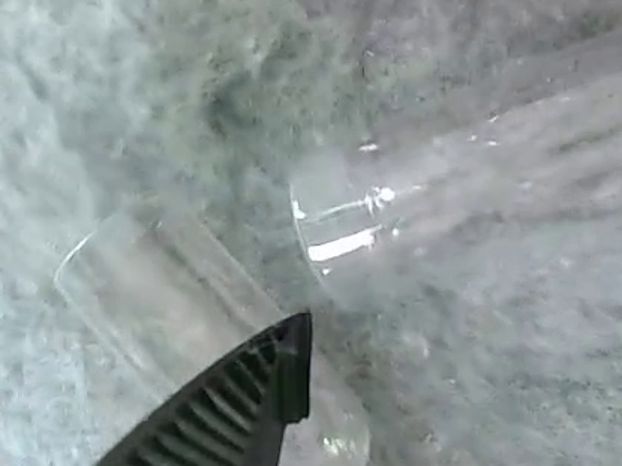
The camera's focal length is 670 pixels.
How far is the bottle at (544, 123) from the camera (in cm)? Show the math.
Actual size ≈ 4.4 cm
Edge pixels: (524, 62), (575, 218)
Size in pixels = sqrt((575 - 524)^2 + (218 - 62)^2) = 164 px
Depth = focal length * actual size / size in pixels = 670 * 4.4 / 164 = 18.0 cm
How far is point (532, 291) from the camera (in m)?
0.187
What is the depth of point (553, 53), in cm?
17.5
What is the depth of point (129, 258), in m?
0.224
